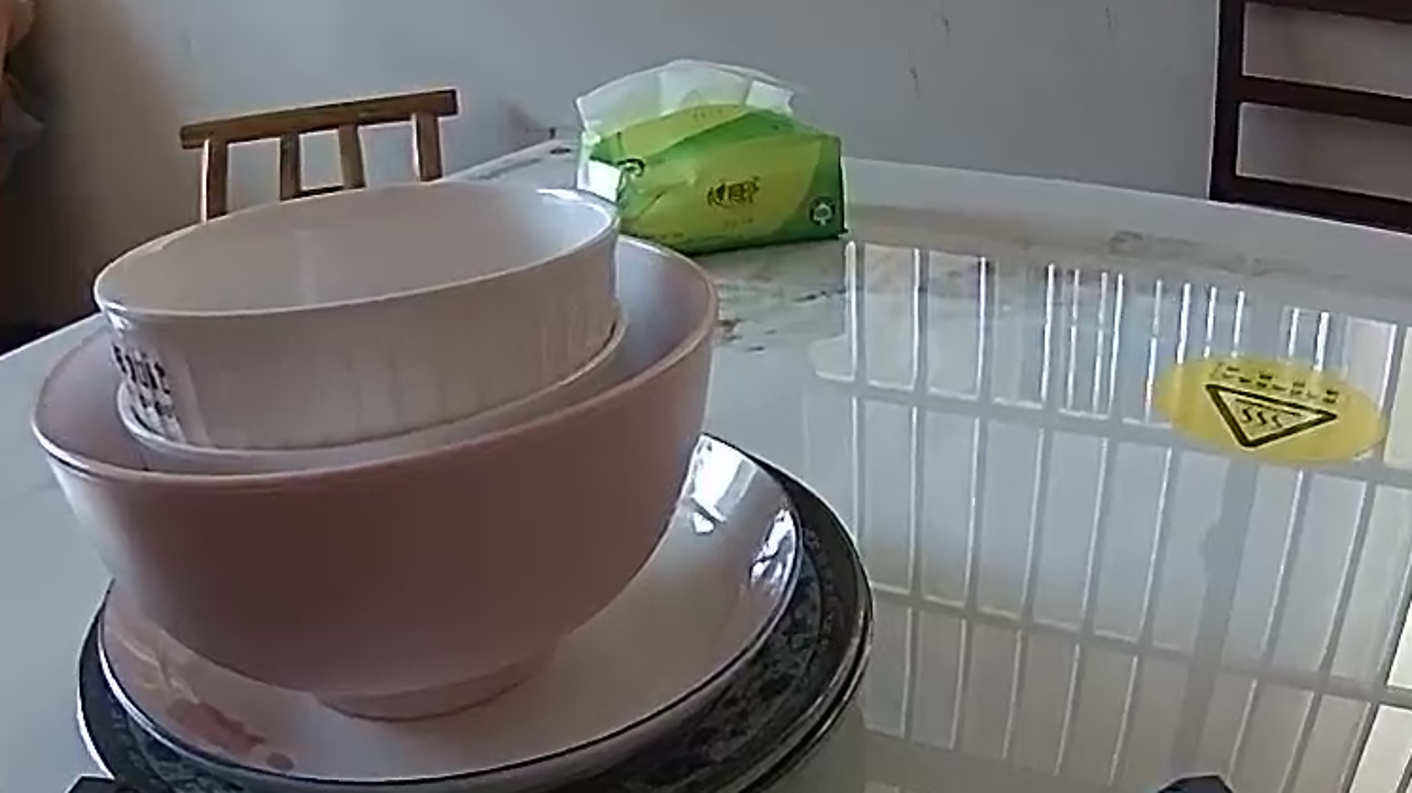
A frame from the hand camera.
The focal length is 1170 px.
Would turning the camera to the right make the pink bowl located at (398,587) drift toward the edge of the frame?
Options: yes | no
yes
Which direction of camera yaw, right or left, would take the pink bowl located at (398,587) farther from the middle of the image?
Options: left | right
right
